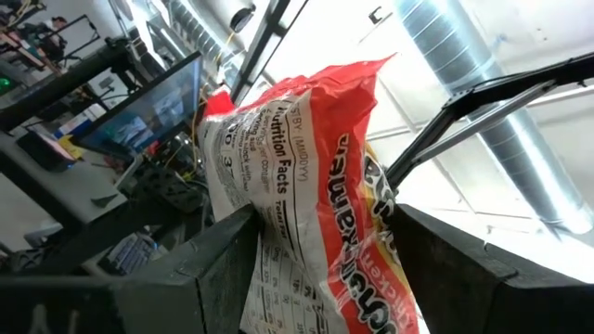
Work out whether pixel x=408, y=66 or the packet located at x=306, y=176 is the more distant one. pixel x=408, y=66
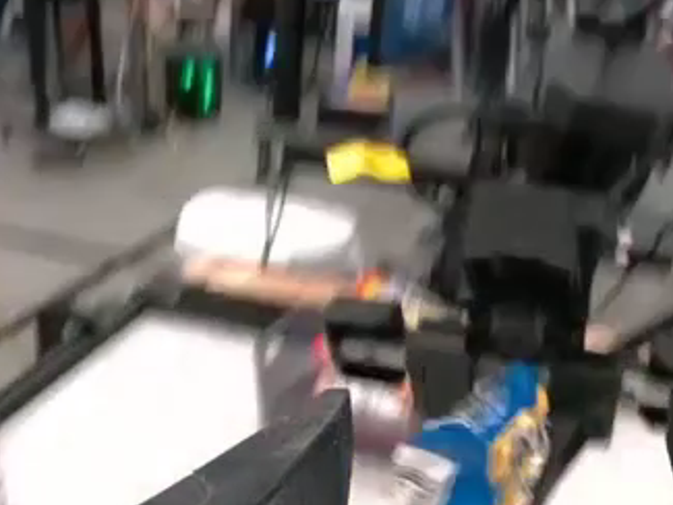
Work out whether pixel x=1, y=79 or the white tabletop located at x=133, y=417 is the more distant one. pixel x=1, y=79
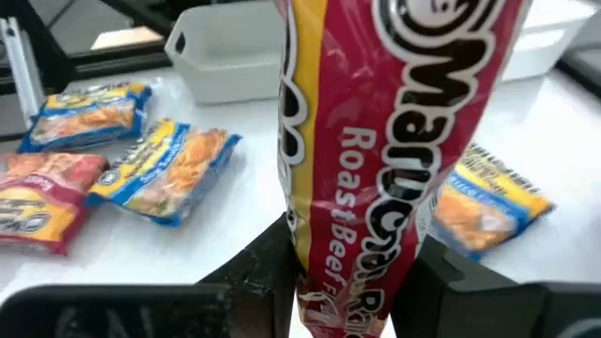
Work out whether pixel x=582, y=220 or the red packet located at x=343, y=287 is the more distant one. pixel x=582, y=220
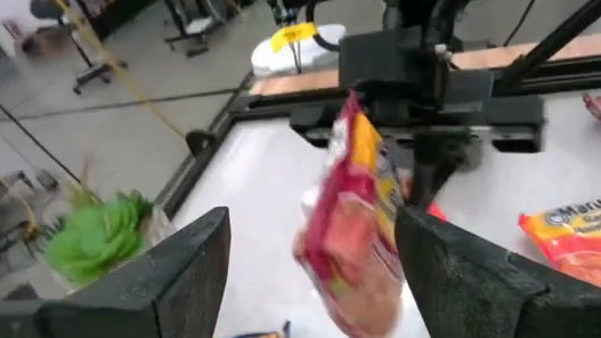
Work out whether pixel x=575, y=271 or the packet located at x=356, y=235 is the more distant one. pixel x=575, y=271
